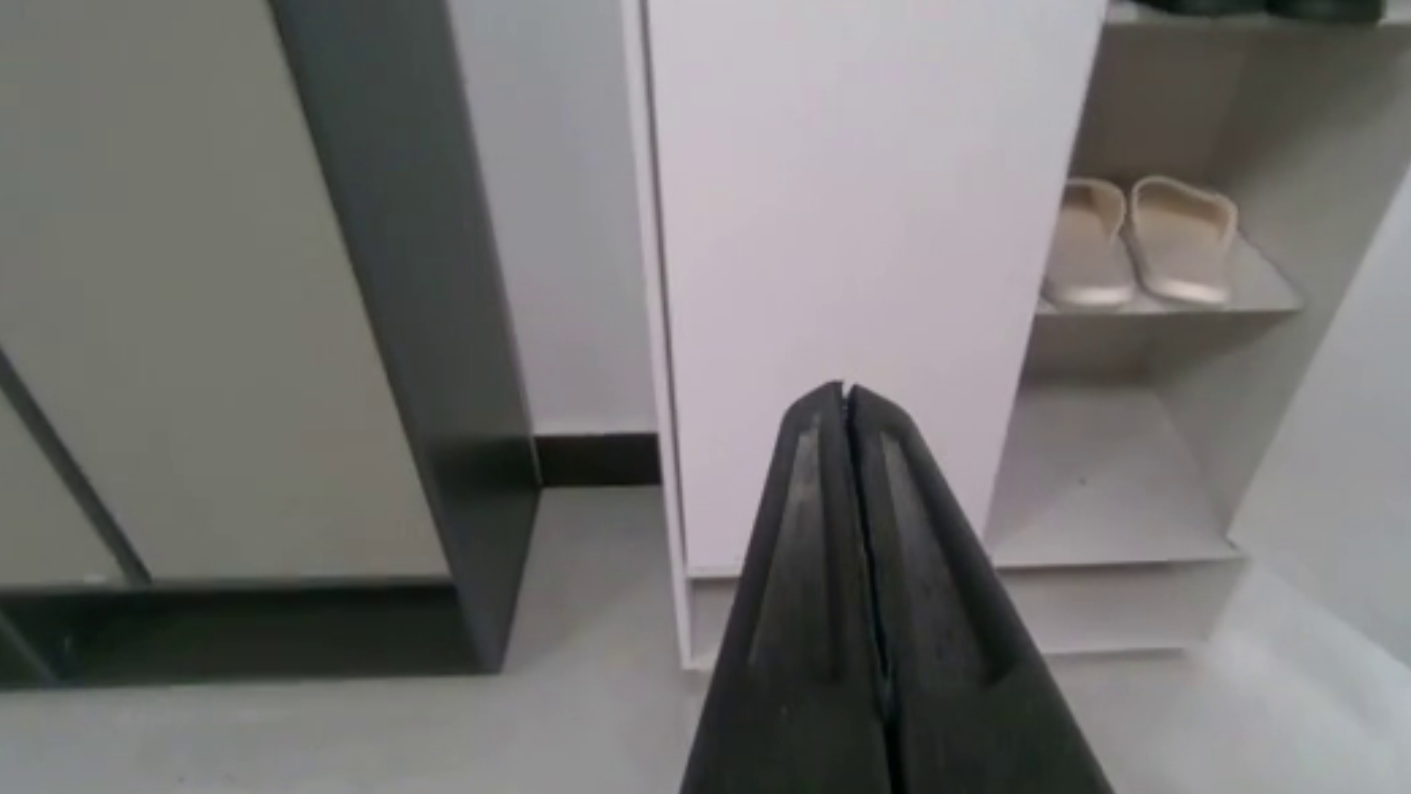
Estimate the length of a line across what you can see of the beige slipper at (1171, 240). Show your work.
Actual size: about 7.3 cm
Endpoints: (1130, 238), (1230, 243)
Apparent size = sqrt((1230 - 1130)^2 + (243 - 238)^2) = 100 px
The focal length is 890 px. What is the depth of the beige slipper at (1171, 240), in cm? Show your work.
Depth = focal length * actual size / apparent size = 890 * 7.3 / 100 = 65.0 cm
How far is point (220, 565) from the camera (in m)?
0.614
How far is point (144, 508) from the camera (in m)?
0.577
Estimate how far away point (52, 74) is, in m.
0.412
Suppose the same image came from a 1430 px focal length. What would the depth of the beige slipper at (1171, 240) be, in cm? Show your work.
Depth = focal length * actual size / apparent size = 1430 * 7.3 / 100 = 104.4 cm
